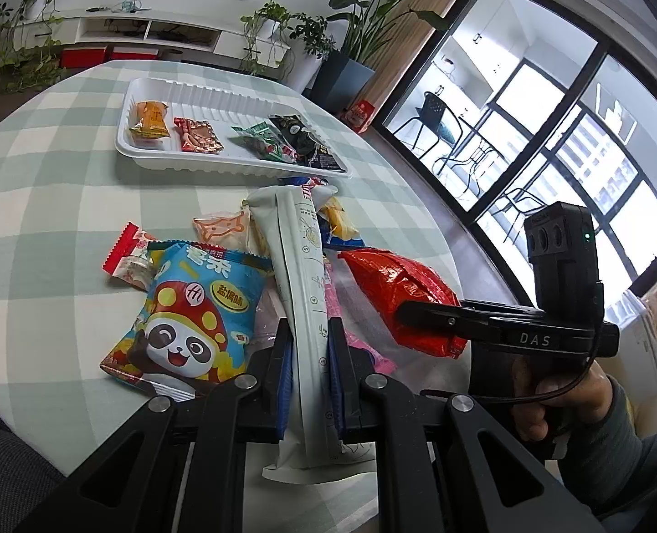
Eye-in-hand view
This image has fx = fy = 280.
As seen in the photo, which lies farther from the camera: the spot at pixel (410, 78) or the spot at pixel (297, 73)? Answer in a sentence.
Depth comparison of the spot at pixel (410, 78) and the spot at pixel (297, 73): the farther is the spot at pixel (410, 78).
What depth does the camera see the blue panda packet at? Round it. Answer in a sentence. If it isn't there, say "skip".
The picture puts the blue panda packet at a depth of 13 centimetres.
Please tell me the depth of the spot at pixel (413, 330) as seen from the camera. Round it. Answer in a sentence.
The depth of the spot at pixel (413, 330) is 18 centimetres.
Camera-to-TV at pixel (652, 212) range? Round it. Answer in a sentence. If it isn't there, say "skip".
skip
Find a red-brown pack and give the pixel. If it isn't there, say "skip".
(197, 134)
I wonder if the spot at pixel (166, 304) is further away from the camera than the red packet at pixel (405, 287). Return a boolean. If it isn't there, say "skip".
False
